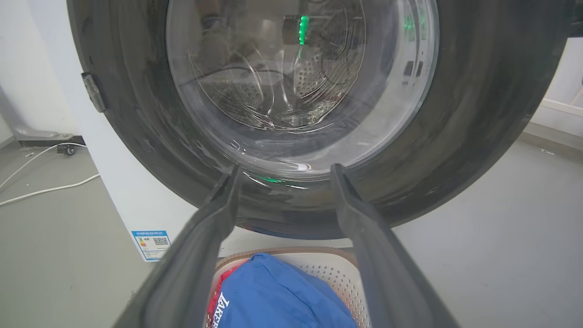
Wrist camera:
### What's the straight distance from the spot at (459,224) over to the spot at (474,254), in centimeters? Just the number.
11.3

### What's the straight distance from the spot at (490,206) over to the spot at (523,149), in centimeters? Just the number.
71.8

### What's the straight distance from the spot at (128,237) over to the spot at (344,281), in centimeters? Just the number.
58.3

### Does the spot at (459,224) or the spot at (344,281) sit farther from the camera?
spot at (459,224)

